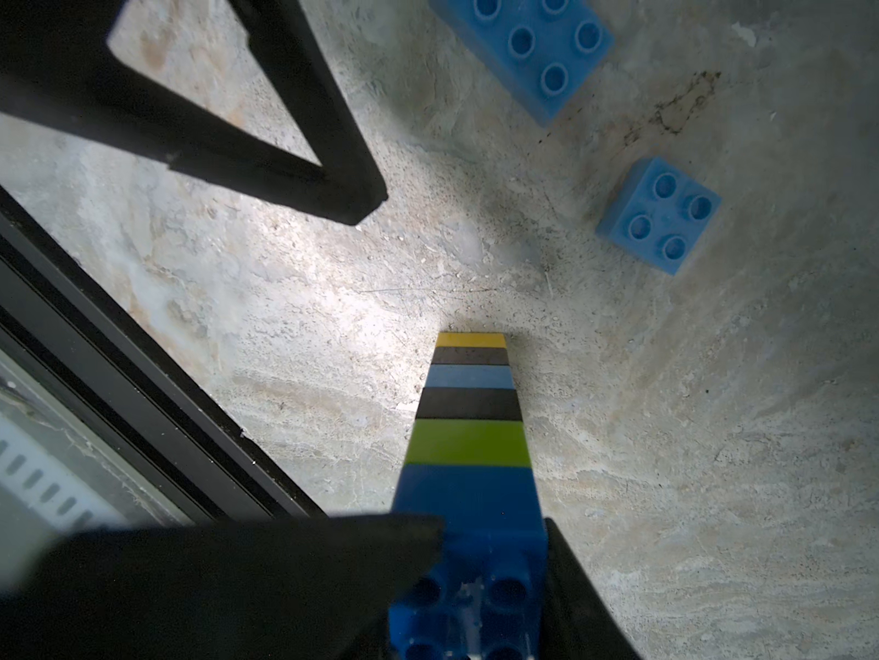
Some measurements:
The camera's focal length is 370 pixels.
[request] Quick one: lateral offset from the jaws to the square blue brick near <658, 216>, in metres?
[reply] right: 0.077 metres
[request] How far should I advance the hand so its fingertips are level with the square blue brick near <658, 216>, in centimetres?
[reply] ~8.6 centimetres
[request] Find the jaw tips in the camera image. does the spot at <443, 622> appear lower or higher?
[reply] lower
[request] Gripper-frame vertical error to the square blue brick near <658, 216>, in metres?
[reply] up: 0.059 metres
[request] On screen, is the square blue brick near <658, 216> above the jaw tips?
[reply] yes
